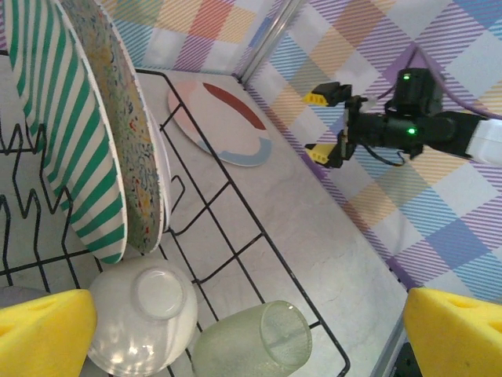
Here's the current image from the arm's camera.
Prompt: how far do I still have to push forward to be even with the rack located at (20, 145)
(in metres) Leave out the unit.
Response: 0.280

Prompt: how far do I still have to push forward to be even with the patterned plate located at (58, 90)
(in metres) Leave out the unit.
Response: 0.183

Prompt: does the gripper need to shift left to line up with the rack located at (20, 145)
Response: Yes

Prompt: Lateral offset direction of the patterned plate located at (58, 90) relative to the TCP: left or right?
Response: left

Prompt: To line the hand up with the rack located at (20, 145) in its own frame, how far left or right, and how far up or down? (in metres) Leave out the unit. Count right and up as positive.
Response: [-0.269, -0.040]

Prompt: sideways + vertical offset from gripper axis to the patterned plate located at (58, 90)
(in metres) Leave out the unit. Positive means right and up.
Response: [-0.149, 0.037]

